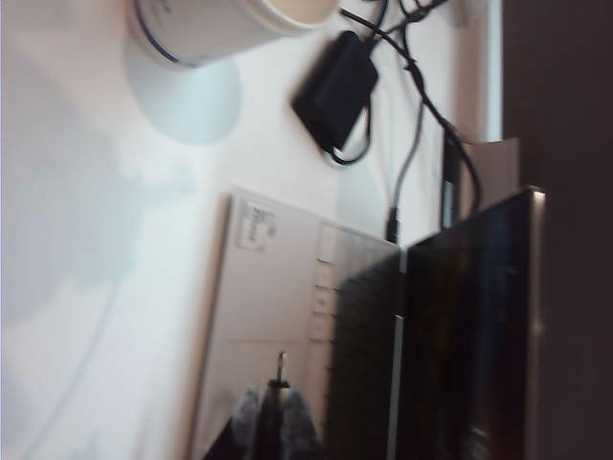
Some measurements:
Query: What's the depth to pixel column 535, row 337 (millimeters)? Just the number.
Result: 207
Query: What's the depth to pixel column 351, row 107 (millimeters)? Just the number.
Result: 340
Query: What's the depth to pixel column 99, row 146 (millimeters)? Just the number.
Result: 214
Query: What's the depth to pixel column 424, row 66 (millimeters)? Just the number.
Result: 489
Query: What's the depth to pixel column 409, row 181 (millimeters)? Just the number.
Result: 447
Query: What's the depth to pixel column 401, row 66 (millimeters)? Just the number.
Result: 447
